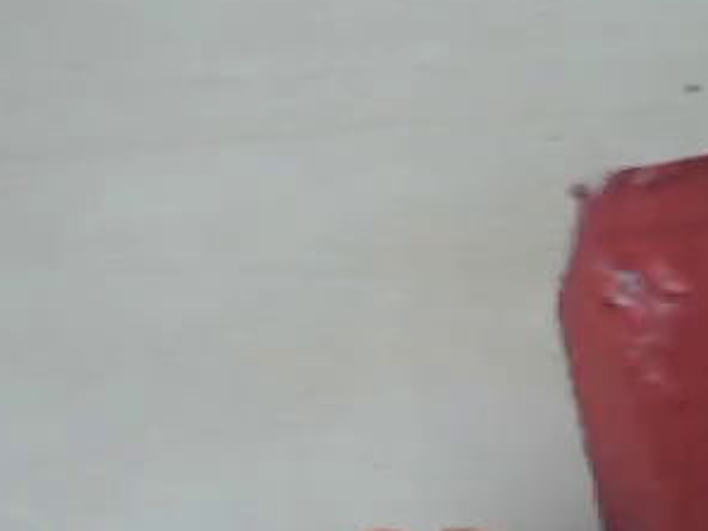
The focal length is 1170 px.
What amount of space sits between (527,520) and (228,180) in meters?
0.071

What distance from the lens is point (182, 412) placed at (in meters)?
0.176

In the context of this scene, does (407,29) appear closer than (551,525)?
No

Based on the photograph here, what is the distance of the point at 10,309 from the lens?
0.603 ft

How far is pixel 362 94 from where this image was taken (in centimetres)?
19.4

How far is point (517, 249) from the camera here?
0.598ft

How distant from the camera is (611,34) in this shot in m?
0.195

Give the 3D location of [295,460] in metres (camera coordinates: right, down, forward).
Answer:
(-0.009, 0.029, 0.172)

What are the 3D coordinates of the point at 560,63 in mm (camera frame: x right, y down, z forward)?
(34, -33, 194)

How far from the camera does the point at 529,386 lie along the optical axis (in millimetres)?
174

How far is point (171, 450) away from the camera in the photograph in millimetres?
174

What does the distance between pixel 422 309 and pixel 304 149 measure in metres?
0.033

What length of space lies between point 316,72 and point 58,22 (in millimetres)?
45

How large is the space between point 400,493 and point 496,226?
0.147 ft

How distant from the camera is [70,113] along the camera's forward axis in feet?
0.643

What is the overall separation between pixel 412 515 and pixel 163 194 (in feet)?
0.212

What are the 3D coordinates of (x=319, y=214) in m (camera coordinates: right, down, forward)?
(-0.005, -0.008, 0.186)

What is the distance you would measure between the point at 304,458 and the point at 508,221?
0.049m

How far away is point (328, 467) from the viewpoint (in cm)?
17.1
